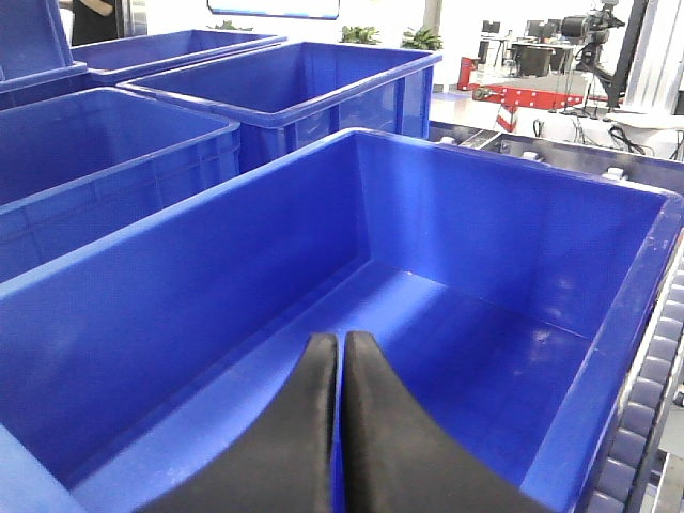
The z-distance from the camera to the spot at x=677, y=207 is 43 cm.
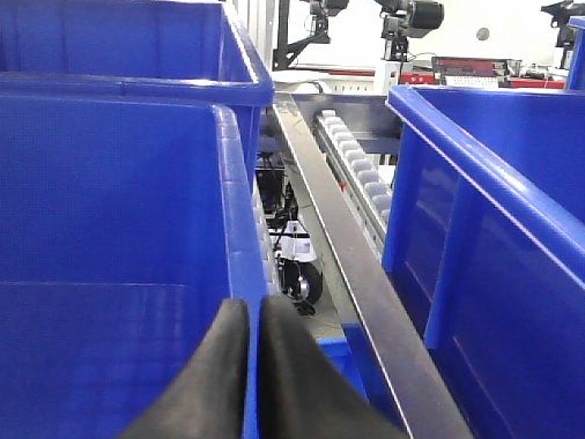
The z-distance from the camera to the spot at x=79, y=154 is 40 cm.
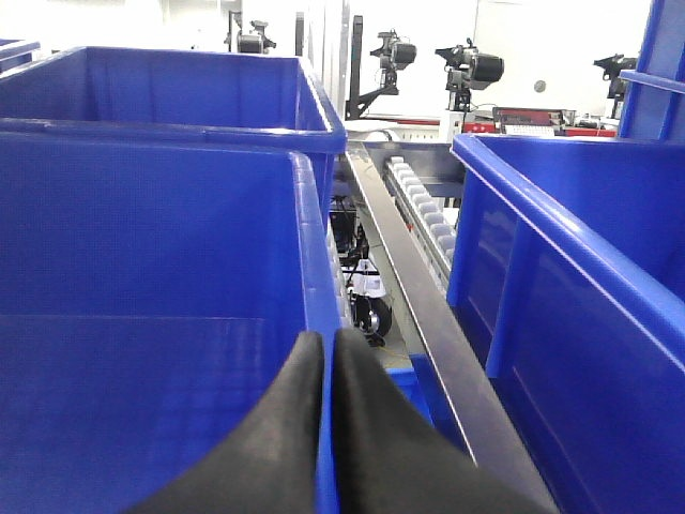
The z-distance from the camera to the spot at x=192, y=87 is 83 cm.
